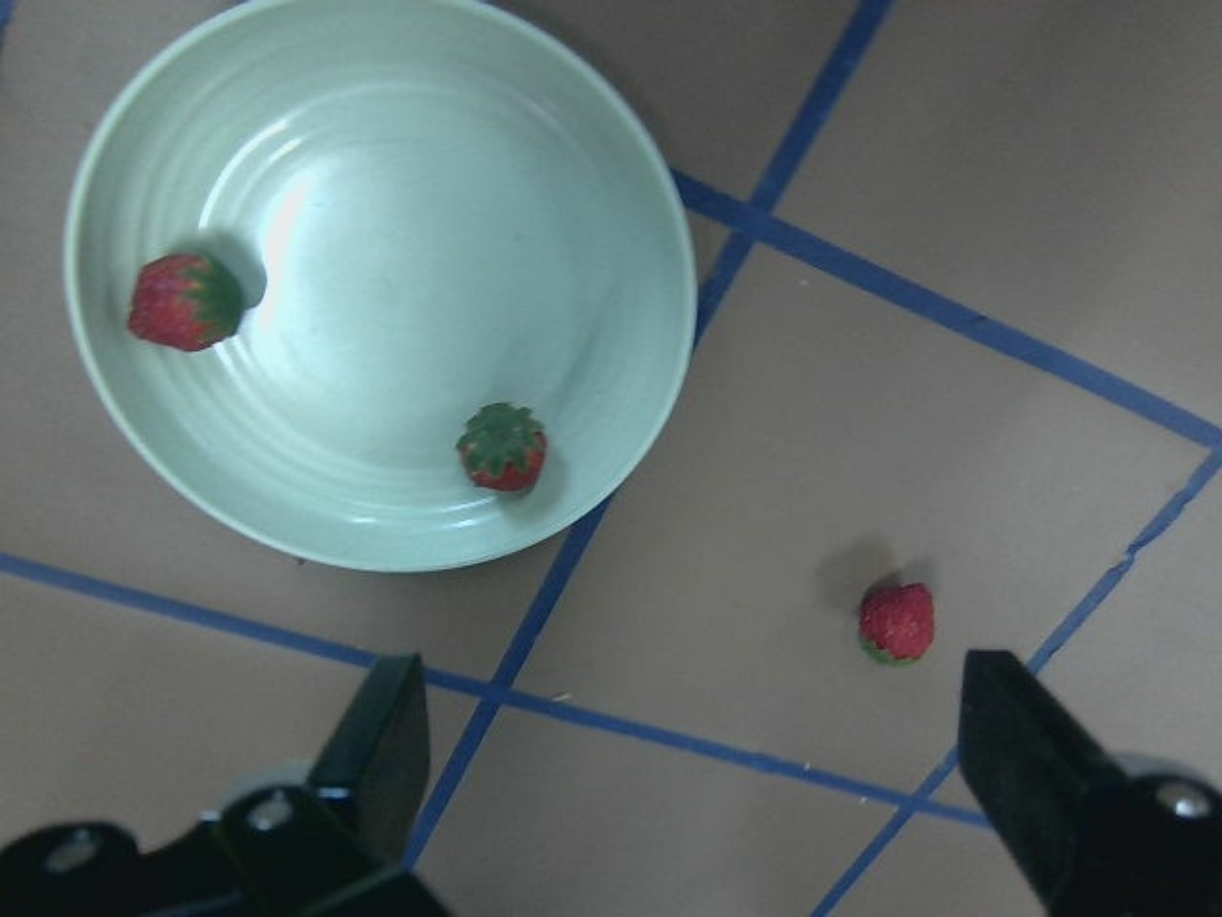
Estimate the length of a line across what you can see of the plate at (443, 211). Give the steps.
Physical size ≈ 19.4 cm
Edge pixels: (67, 285), (694, 285)
Apparent size = 694 - 67 = 627 px
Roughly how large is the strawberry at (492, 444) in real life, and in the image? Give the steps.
Physical size ≈ 3.1 cm
Edge pixels: (460, 437), (546, 456)
Apparent size = sqrt((546 - 460)^2 + (456 - 437)^2) = 88 px
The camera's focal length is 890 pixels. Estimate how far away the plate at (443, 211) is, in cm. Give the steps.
Depth = focal length * physical size / apparent size = 890 * 19.4 / 627 = 27.5 cm
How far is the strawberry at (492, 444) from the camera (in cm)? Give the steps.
Depth = focal length * physical size / apparent size = 890 * 3.1 / 88 = 31.4 cm
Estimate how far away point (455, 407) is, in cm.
32.7
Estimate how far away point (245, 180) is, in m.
0.28
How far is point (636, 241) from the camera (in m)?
0.29
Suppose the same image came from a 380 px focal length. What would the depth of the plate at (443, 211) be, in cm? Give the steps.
Depth = focal length * physical size / apparent size = 380 * 19.4 / 627 = 11.8 cm
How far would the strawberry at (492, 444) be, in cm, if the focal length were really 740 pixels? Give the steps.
Depth = focal length * physical size / apparent size = 740 * 3.1 / 88 = 26.1 cm
